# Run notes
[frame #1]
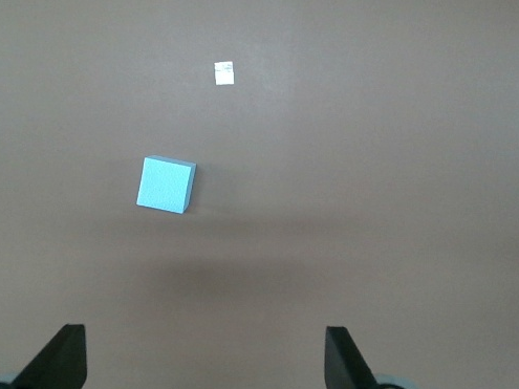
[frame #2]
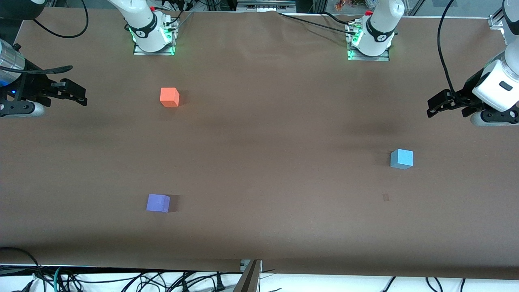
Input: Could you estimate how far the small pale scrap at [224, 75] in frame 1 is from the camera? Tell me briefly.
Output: About 54.3 centimeters from the camera.
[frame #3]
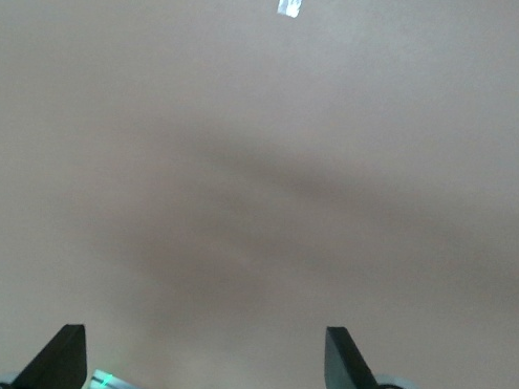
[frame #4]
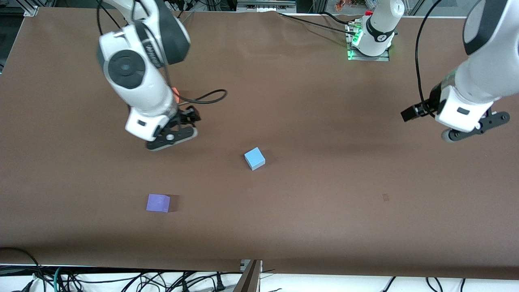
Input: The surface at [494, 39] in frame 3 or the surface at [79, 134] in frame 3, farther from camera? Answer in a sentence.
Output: That's the surface at [79, 134] in frame 3.
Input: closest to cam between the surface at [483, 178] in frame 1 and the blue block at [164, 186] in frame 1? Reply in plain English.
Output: The blue block at [164, 186] in frame 1, by the look of it.
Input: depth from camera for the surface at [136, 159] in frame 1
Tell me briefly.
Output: Estimated at 55.5 centimeters.
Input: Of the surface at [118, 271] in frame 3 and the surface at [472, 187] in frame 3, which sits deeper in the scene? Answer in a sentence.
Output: It's the surface at [118, 271] in frame 3.
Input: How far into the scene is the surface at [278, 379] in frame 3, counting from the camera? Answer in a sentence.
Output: I'd estimate 64.3 centimeters.
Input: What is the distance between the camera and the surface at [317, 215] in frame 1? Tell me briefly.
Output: Close to 58.2 centimeters.
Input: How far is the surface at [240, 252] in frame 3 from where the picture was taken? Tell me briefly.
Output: Close to 59.0 centimeters.
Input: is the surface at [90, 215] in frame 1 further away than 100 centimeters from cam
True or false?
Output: false
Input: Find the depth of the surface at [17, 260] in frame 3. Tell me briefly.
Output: Depth: 65.0 centimeters.
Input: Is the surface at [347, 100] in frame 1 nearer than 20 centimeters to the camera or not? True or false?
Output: false
